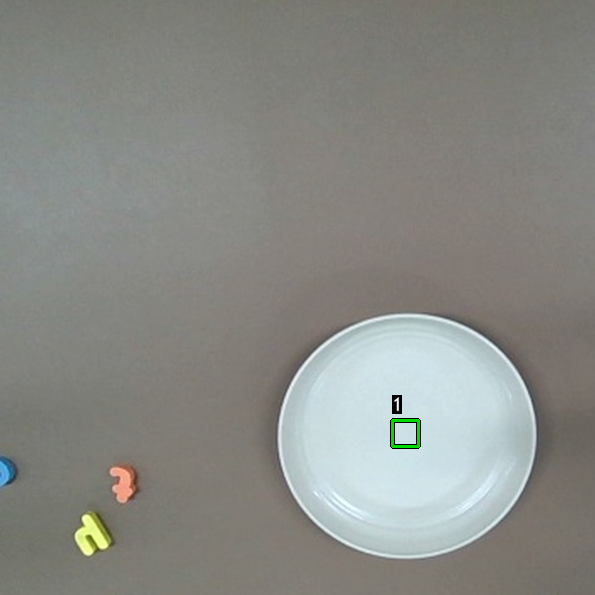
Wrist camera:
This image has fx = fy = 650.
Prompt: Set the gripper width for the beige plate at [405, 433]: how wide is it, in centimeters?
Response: 20.0

